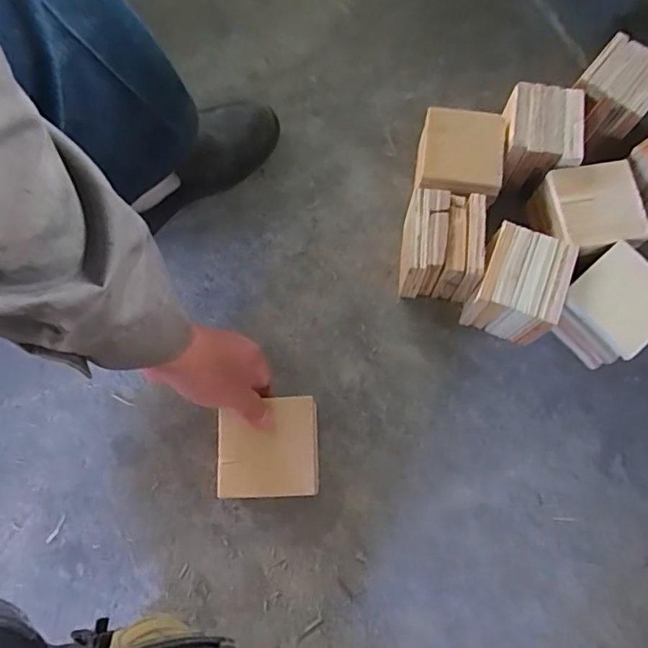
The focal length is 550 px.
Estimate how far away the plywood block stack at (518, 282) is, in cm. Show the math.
Endpoints: (539, 232), (501, 339)
Actual size ≈ 12.5 cm
Size in pixels = √((539 − 501)² + (339 − 232)²) = 114 px
Distance = focal length × actual size ÷ size in pixels = 550 × 12.5 ÷ 114 = 60.3 cm
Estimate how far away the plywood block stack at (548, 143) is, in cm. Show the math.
Endpoints: (529, 82), (529, 192)
Actual size ≈ 13.2 cm
Size in pixels = 192 − 82 = 110 px
Distance = focal length × actual size ÷ size in pixels = 550 × 13.2 ÷ 110 = 66.0 cm
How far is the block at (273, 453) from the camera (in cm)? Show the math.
Endpoints: (217, 448), (318, 448)
Actual size ≈ 9.5 cm
Size in pixels = 318 − 217 = 101 px
Distance = focal length × actual size ÷ size in pixels = 550 × 9.5 ÷ 101 = 51.7 cm
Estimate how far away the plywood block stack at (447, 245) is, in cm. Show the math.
Endpoints: (443, 190), (443, 299)
Actual size ≈ 12.3 cm
Size in pixels = 299 − 190 = 109 px
Distance = focal length × actual size ÷ size in pixels = 550 × 12.3 ÷ 109 = 62.1 cm
